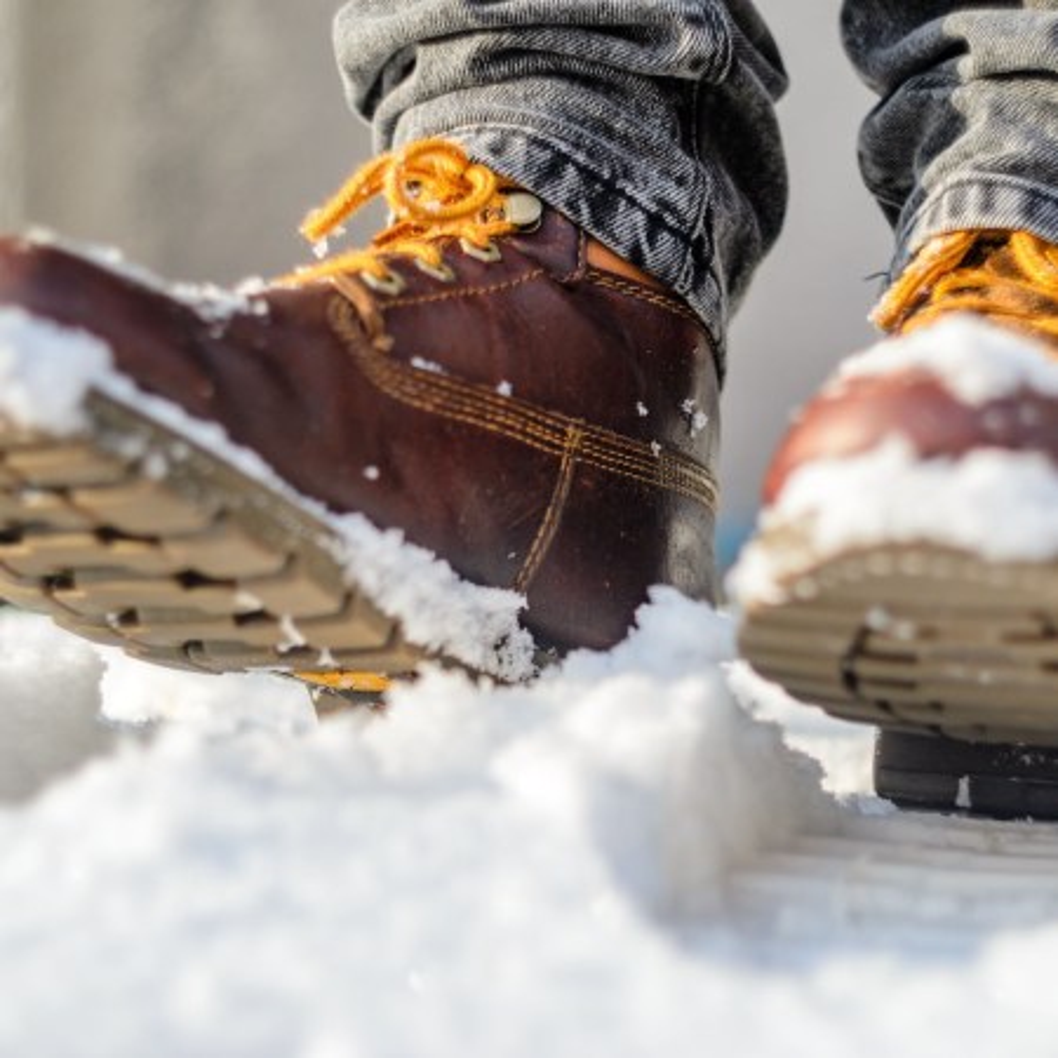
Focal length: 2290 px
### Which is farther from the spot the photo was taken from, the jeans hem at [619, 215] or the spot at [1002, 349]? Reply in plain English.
Of the jeans hem at [619, 215] and the spot at [1002, 349], the more distant from the viewpoint is the jeans hem at [619, 215].

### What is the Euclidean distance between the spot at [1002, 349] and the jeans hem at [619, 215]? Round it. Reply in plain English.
Taking depth into account, the spot at [1002, 349] and the jeans hem at [619, 215] are 8 inches apart.

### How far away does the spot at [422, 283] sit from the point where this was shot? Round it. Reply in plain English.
Looking through the camera, the spot at [422, 283] is about 28 inches away.

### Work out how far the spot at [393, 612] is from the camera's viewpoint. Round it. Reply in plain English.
The spot at [393, 612] has a depth from the camera of 26 inches.

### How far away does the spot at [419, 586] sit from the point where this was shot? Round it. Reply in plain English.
The range from the camera to the spot at [419, 586] is 26 inches.

